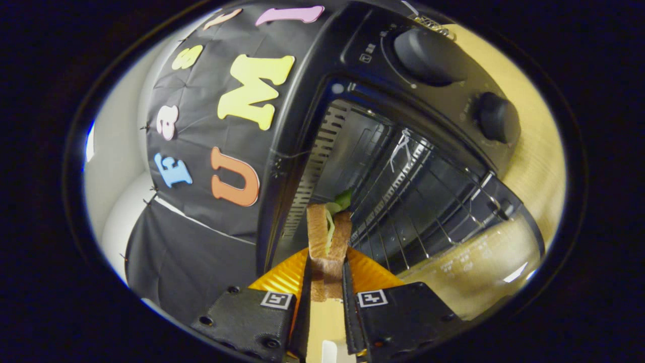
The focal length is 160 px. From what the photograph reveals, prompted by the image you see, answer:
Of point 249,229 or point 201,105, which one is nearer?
point 201,105

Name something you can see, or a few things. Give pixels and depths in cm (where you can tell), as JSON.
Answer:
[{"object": "black booth cloth", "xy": [201, 151], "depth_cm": 63.8}, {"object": "glass door", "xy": [484, 257]}, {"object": "black toaster oven", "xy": [352, 60]}, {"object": "light wooden table", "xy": [534, 151]}, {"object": "sandwich", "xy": [328, 237]}]

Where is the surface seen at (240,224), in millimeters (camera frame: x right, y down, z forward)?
(-488, 235, 817)

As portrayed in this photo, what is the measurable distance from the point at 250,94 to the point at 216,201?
662 millimetres

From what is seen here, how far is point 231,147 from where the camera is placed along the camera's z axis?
611 millimetres

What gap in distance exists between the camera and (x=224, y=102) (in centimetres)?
50.8

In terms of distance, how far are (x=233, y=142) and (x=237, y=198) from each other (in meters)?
0.315

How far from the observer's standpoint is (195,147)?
24.81 inches

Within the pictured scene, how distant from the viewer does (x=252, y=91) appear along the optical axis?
1.561 feet

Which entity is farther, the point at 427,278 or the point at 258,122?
the point at 258,122

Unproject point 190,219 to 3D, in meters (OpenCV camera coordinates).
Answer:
(-0.970, 0.256, 0.854)

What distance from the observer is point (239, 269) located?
777 mm

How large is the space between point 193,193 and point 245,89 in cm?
76.7

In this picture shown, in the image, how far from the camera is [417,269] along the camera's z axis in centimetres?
15.2

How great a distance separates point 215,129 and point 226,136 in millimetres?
83

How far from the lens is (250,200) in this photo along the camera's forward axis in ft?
2.396

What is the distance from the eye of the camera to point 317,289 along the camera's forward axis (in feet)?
0.350

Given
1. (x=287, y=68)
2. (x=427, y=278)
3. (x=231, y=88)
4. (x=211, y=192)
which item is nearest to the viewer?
(x=427, y=278)
